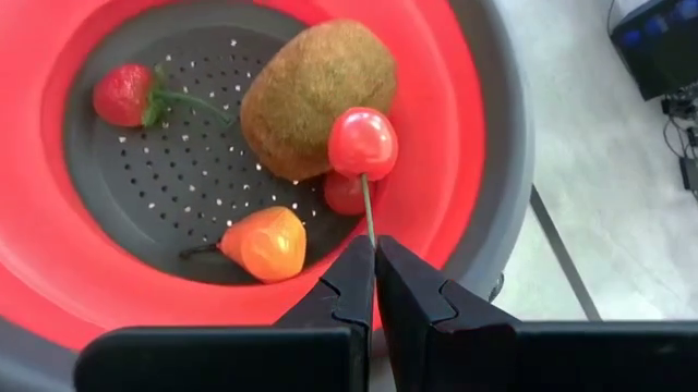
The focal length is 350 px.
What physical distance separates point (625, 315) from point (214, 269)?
2018mm

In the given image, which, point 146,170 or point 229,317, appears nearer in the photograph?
point 229,317

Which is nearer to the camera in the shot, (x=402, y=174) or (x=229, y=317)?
(x=229, y=317)

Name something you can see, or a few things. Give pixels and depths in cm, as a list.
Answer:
- strawberry (121, 93): 14.1 cm
- red colander (469, 130): 14.8 cm
- small orange fruit (267, 242): 14.2 cm
- red cherry (362, 142): 11.2 cm
- brown kiwi (311, 93): 13.0 cm

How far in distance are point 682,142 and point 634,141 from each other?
40.8 centimetres

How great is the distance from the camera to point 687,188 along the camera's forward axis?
1938 millimetres

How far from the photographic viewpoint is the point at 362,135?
11.2 centimetres

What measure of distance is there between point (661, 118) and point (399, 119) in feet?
8.440

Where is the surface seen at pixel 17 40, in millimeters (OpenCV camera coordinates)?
(-108, -51, 116)

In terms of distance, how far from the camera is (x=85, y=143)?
0.469 feet

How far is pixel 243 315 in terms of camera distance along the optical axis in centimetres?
12.4

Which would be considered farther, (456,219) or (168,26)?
(168,26)

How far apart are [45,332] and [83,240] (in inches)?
1.31

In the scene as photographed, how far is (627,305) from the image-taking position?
161.1 cm

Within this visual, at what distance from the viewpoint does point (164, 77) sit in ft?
0.519

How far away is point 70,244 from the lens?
11.3 centimetres

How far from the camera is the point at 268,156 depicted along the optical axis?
143 millimetres

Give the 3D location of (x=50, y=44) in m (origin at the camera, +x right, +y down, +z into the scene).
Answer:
(-0.106, -0.054, 0.125)
